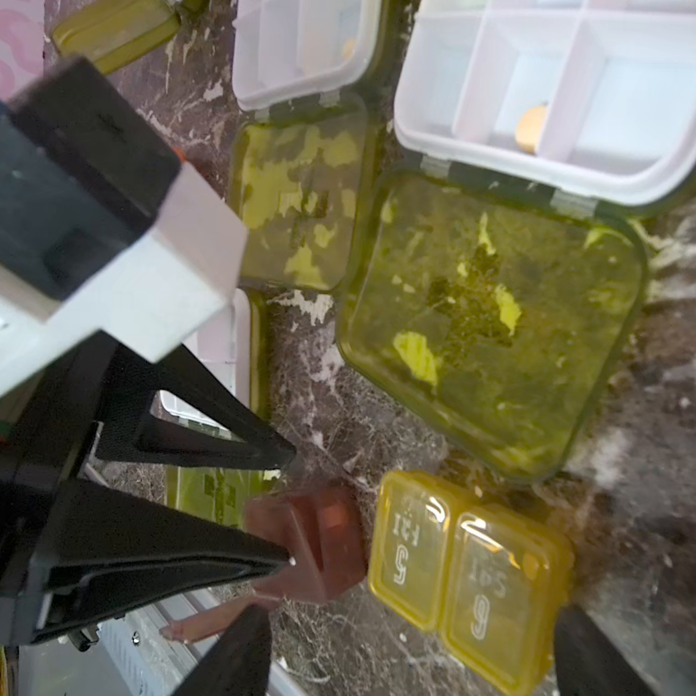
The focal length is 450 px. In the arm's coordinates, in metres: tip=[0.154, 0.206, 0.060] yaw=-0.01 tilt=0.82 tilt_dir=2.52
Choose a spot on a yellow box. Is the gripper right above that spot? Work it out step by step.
Yellow box: at (465, 583)
Spot straight below the gripper: (487, 576)
Offset right in the picture ≈ -0.007 m
Offset up in the picture ≈ -0.004 m
Picture right, in the arm's axes = (cos(yaw), sin(yaw)) = (cos(-0.01), sin(-0.01)) = (1.000, -0.010)
Picture up, in the arm's axes = (-sin(yaw), cos(yaw)) = (0.010, 1.000)
Move = offset right × picture right + offset up × picture up = -0.007 × (1.000, -0.010) + (-0.004) × (0.010, 1.000) = (-0.007, -0.004) m
Goal = tip + move = (0.154, 0.206) + (-0.007, -0.004) = (0.147, 0.202) m
Distance to move = √((-0.007)² + (-0.004)²) = 0.008 m
Lined up (within 0.02 m)? 0.008 < 0.02, so yes
